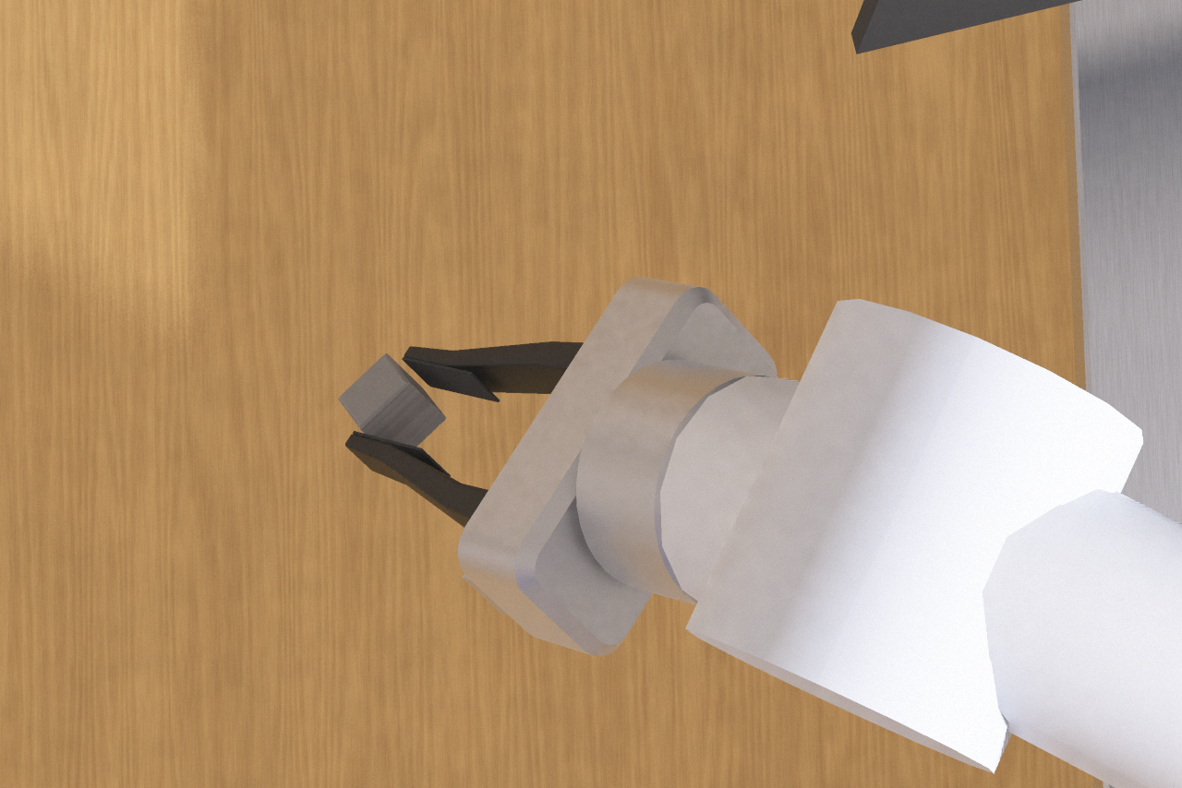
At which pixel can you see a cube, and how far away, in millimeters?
(391,404), 1100 millimeters

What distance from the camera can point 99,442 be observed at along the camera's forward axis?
6.252 ft

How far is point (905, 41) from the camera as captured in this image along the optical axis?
3.761ft

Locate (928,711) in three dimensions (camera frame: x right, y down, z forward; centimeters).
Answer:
(9.3, 8.8, 87.6)

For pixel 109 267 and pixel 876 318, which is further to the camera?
pixel 109 267

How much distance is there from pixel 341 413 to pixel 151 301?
0.134 m

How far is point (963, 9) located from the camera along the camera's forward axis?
111.4cm

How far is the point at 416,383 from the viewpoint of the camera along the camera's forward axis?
112.0 cm

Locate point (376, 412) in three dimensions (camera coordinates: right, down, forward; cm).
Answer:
(-7.4, 0.7, 109.9)

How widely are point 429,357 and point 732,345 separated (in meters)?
0.132

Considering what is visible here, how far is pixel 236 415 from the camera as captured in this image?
6.257ft

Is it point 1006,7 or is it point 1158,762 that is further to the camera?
point 1006,7

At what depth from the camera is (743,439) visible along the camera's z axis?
93.5 centimetres

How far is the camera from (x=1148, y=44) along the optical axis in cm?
123.5

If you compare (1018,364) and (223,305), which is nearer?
(1018,364)

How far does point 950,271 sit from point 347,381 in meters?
0.370

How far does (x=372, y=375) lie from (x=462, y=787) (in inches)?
31.86

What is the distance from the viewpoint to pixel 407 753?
188.7 cm
